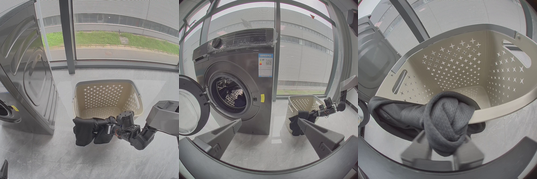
Question: Which is closer to the camera if you compare point <440, 44> and the basket at <468, 70>?
Answer: point <440, 44>

Question: How far is point <440, 44> to the basket at <468, 70>? Give it in mm.
Answer: 175 millimeters

Question: ok so point <488, 60> and point <484, 83>, which one is further away from the camera in this shot
Answer: point <484, 83>

